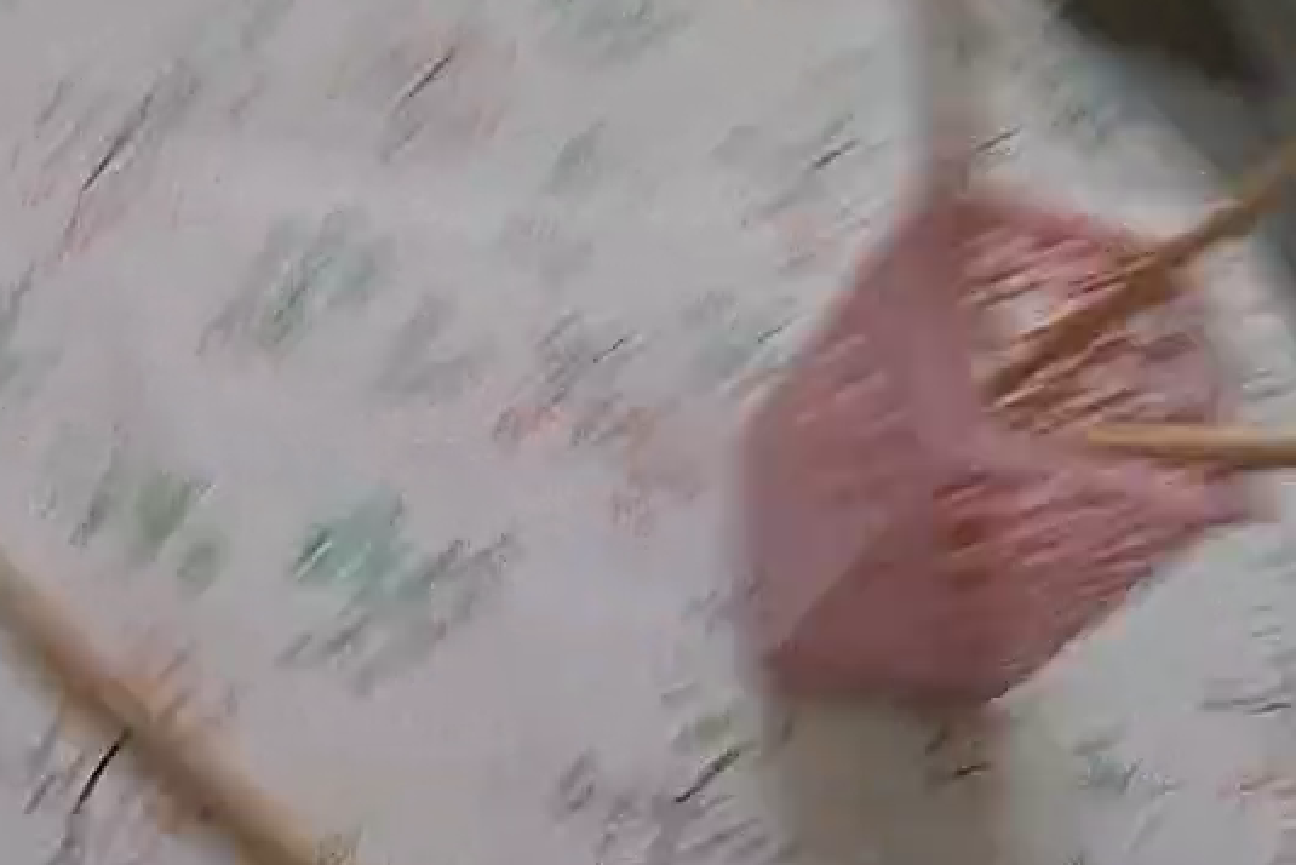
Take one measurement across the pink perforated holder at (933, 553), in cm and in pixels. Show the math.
Real size ≈ 12.5 cm
Opposite edges: (749, 605), (1175, 293)
Size in pixels = √((1175 - 749)² + (605 - 293)²) = 528 px
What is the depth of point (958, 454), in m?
0.288
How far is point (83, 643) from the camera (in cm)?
27.7
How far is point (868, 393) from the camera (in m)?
0.317
